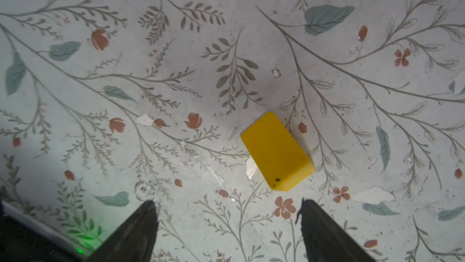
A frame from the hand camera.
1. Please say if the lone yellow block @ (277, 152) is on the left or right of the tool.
I'd say right.
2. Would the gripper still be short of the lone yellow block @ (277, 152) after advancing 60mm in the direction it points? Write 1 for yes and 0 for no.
0
